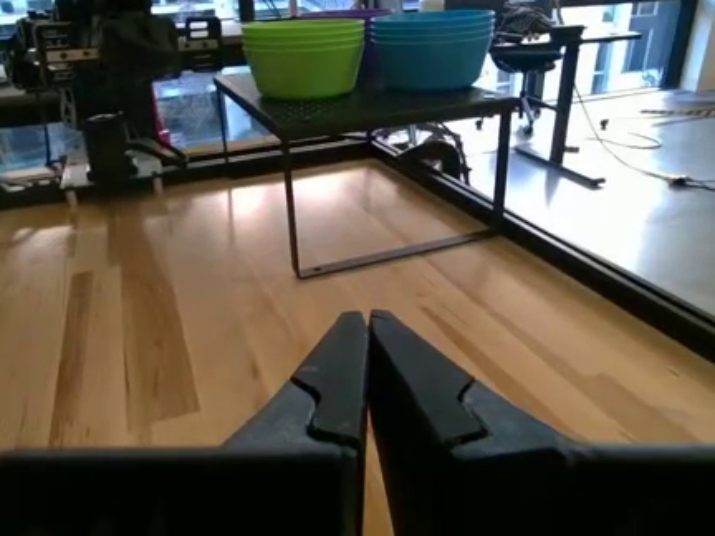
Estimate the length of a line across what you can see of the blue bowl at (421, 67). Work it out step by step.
Real size ≈ 9.9 cm
Opposite edges: (380, 68), (484, 62)
Apparent size = √((484 - 380)² + (68 - 62)²) = 104 px
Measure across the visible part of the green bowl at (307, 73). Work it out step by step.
Real size ≈ 10.5 cm
Opposite edges: (253, 76), (357, 70)
Apparent size = √((357 - 253)² + (76 - 70)²) = 104 px
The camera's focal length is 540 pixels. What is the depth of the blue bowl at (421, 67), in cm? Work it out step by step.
Depth = focal length · real size / apparent size = 540 · 9.9 / 104 = 51.4 cm
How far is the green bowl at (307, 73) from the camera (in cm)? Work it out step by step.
Depth = focal length · real size / apparent size = 540 · 10.5 / 104 = 54.5 cm
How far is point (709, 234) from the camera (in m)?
2.48
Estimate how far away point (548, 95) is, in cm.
371.4
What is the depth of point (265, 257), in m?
0.52
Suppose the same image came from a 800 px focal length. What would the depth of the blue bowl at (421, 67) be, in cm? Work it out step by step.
Depth = focal length · real size / apparent size = 800 · 9.9 / 104 = 76.2 cm
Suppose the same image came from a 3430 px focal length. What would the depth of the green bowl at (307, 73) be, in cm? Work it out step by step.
Depth = focal length · real size / apparent size = 3430 · 10.5 / 104 = 346.3 cm
